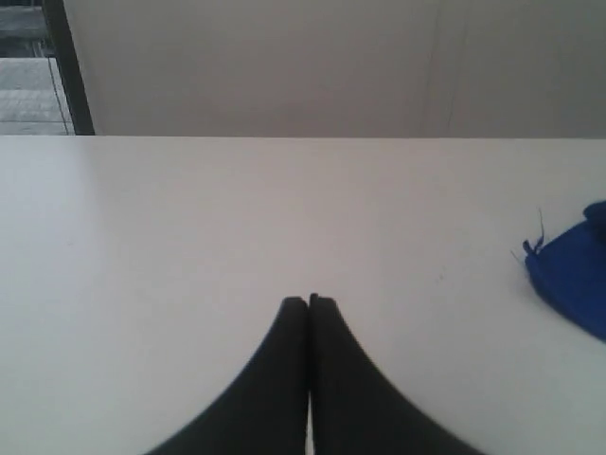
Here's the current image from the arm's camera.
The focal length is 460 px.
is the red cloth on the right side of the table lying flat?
the cloth on the right isn't red, it's blue.
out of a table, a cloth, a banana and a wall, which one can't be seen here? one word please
banana
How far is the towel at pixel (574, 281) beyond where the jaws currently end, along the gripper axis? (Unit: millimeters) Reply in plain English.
268 mm.
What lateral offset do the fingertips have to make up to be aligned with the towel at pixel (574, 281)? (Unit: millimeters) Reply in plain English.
For the towel at pixel (574, 281): 241 mm right.
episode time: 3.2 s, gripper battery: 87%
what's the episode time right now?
the episode time is 3.2 s.
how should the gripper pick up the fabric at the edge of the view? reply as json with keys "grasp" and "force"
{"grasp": "pinch a fold or edge from above", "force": "gentle"}
